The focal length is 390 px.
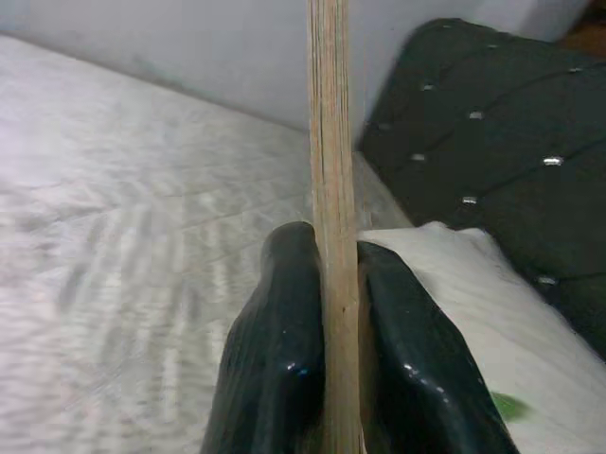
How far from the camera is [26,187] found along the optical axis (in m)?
0.632

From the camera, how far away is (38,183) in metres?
0.651

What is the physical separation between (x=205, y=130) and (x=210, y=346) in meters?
0.764

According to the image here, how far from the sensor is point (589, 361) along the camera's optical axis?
531 millimetres

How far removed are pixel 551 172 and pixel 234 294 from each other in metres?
0.666

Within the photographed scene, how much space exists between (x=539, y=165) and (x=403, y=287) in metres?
0.874

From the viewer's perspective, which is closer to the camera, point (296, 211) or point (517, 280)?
point (517, 280)

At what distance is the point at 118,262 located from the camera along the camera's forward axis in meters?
0.576

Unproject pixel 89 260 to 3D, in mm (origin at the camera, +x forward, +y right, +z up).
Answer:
(555, -319, -48)

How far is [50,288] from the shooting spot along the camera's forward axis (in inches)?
19.48

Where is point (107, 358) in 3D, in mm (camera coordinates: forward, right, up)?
(447, -236, -154)

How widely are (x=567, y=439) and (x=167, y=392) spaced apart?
45.9cm

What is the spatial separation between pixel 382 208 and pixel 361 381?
1.105 meters

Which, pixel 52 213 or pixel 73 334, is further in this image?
pixel 52 213

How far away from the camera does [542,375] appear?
48.7cm

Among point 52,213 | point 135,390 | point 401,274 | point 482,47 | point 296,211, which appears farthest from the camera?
point 482,47

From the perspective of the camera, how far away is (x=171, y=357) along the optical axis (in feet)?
1.579

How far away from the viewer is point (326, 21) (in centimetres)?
9.1

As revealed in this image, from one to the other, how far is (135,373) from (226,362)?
45.4 centimetres

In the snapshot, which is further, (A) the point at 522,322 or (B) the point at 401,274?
(A) the point at 522,322

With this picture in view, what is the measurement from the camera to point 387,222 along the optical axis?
3.552 feet

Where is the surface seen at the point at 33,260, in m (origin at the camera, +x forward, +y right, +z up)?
(0.519, -0.375, -0.044)

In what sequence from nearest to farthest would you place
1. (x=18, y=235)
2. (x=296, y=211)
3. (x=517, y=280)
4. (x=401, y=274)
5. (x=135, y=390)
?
(x=401, y=274), (x=135, y=390), (x=18, y=235), (x=517, y=280), (x=296, y=211)
